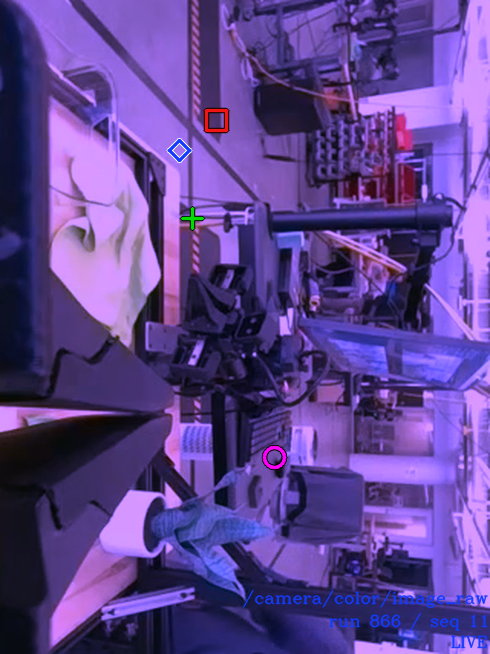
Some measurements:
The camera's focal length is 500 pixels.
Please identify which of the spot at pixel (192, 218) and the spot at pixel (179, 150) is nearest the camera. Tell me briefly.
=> The spot at pixel (192, 218), by the look of it.
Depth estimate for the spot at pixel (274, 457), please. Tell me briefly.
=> Depth: 1.27 meters.
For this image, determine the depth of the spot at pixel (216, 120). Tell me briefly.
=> 3.19 meters.
